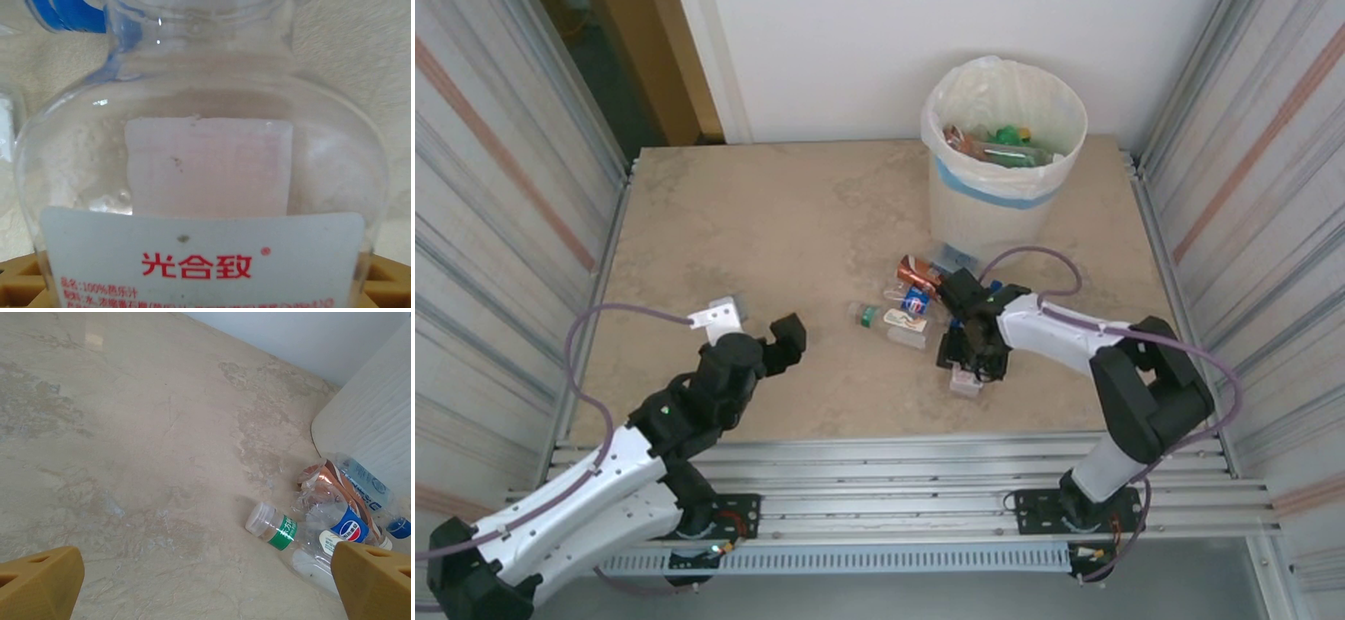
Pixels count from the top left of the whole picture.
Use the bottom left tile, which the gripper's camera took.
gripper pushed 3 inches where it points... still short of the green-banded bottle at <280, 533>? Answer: yep
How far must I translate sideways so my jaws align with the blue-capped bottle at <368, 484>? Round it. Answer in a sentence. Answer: To be in line with the blue-capped bottle at <368, 484>, the fingertips should slide 25 centimeters right.
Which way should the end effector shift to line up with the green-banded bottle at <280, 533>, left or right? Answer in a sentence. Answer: The green-banded bottle at <280, 533> lies to the gripper's right.
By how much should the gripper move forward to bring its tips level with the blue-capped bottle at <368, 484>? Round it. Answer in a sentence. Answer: Ignoring sideways offset, the blue-capped bottle at <368, 484> is ahead of the fingertips along the gripper's pointing direction by 26 centimeters.
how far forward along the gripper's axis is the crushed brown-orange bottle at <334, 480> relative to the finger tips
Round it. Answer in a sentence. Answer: Moving straight along its axis, the tool tip reaches the level of the crushed brown-orange bottle at <334, 480> after 23 centimeters.
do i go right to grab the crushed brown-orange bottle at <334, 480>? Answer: yep
